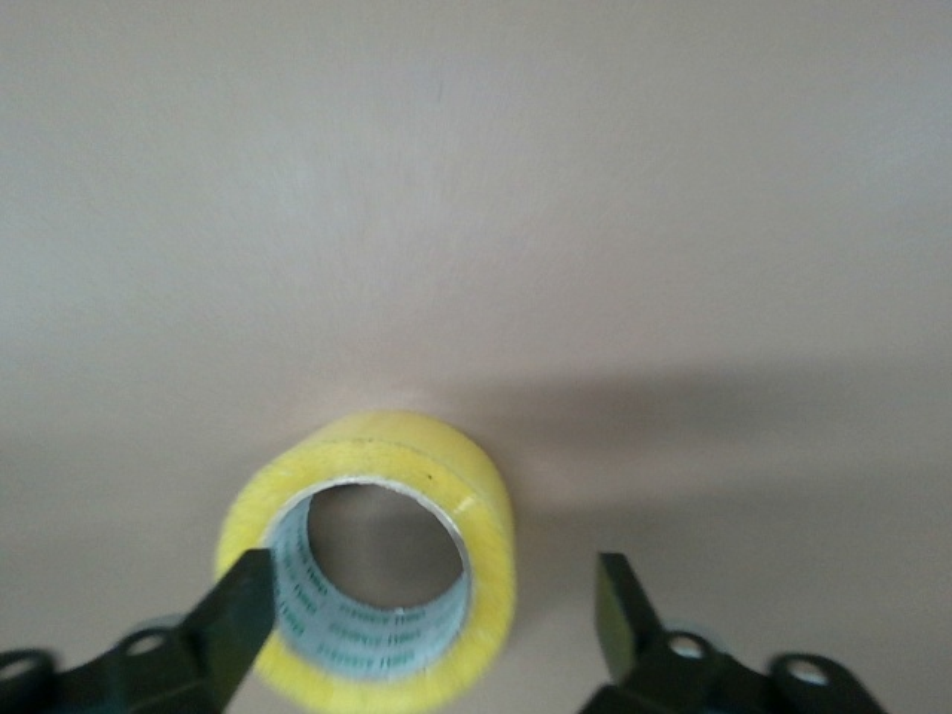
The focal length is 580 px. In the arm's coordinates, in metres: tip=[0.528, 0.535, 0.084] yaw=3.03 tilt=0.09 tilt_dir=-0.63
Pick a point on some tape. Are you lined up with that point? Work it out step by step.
Tape: pixel (466, 500)
Where the gripper would land: (454, 526)
Offset right in the image ≈ 0.004 m
Offset up in the image ≈ 0.009 m
Image right, in the arm's axes = (cos(yaw), sin(yaw)) = (cos(3.03), sin(3.03)) = (-0.994, 0.111)
Image up, in the arm's axes = (-sin(yaw), cos(yaw)) = (-0.111, -0.994)
Move = offset right × image right + offset up × image up = 0.004 × (-0.994, 0.111) + 0.009 × (-0.111, -0.994) = (-0.005, -0.009) m
New position = tip + move = (0.528, 0.535) + (-0.005, -0.009) = (0.523, 0.526) m
Length of the move = √((-0.005)² + (-0.009)²) = 0.010 m
Lined up (within 0.02 m)? 0.010 < 0.02, so yes
